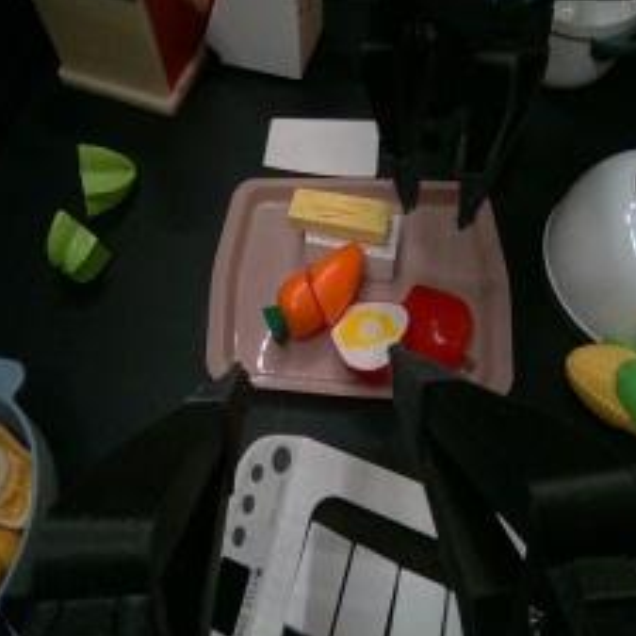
Need depth of the white keyboard-like toy @ (309,552) from the camera. Use inches. Answer: 10.7
At what distance from the camera does the toy carrot @ (318,295) appear? Use inches. Answer: 13.5
Does the pink tray @ (244,272) fall at a range of less than 8 inches from the camera? Answer: No
Is the fried egg @ (368,334) in excess of 8 inches from the lens? Answer: Yes
What's the distance to the egg sushi @ (343,213) from the camera position? Use inches. Answer: 14.5
Is the white card @ (318,145) farther from the camera than the point at (298,337), or is it the other way around? Answer: white card @ (318,145)
So how far is the white keyboard-like toy @ (309,552) from the white card @ (318,145)? Use inches. Answer: 11.9
Say the depth of the point at (32,227). Use inches. Answer: 17.2
